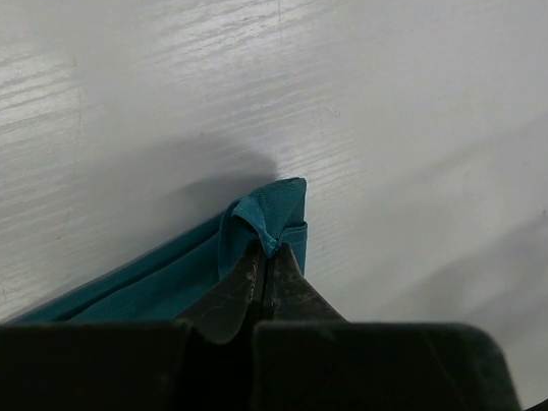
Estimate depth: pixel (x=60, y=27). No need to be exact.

Its depth is about 0.14m.

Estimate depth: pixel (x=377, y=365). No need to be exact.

Its depth is about 0.03m.

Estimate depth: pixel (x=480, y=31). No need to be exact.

Its depth is about 0.20m.

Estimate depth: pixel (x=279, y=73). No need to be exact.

Its depth is about 0.17m.

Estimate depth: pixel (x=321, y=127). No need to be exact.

Its depth is about 0.18m.

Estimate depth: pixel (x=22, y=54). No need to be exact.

Its depth is about 0.13m.

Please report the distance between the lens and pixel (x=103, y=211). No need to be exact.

0.16m, roughly.

